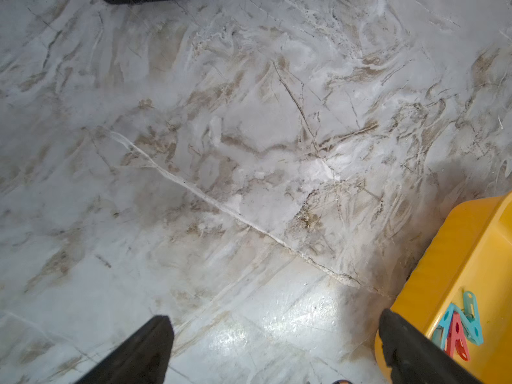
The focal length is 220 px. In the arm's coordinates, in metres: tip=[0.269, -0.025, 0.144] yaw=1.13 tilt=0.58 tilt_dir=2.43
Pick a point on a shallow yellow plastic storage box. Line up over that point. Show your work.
Shallow yellow plastic storage box: pixel (509, 249)
Going straight down, the gripper lands at: (255, 264)
Offset right in the image ≈ 0.324 m
Offset up in the image ≈ 0.007 m
Image right, in the arm's axes = (cos(yaw), sin(yaw)) = (cos(1.13), sin(1.13)) = (0.427, 0.904)
Image up, in the arm's axes = (-sin(yaw), cos(yaw)) = (-0.904, 0.427)
Move = offset right * image right + offset up * image up = 0.324 * (0.427, 0.904) + 0.007 * (-0.904, 0.427) = (0.132, 0.296) m
Target = tip + move = (0.269, -0.025) + (0.132, 0.296) = (0.401, 0.271) m
Distance to move = sqrt(0.132^2 + 0.296^2) = 0.324 m
Lined up before moving (within 0.02 m)? 0.324 >= 0.02, so no
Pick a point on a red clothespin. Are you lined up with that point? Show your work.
Red clothespin: pixel (457, 343)
Going straight down, the gripper lands at: (255, 264)
Offset right in the image ≈ 0.232 m
Offset up in the image ≈ -0.089 m
Image right, in the arm's axes = (cos(yaw), sin(yaw)) = (cos(1.13), sin(1.13)) = (0.427, 0.904)
Image up, in the arm's axes = (-sin(yaw), cos(yaw)) = (-0.904, 0.427)
Move = offset right * image right + offset up * image up = 0.232 * (0.427, 0.904) + (-0.089) * (-0.904, 0.427) = (0.180, 0.172) m
Target = tip + move = (0.269, -0.025) + (0.180, 0.172) = (0.449, 0.147) m
Distance to move = sqrt(0.180^2 + 0.172^2) = 0.249 m
Lined up (within 0.02 m)? 0.249 >= 0.02, so no
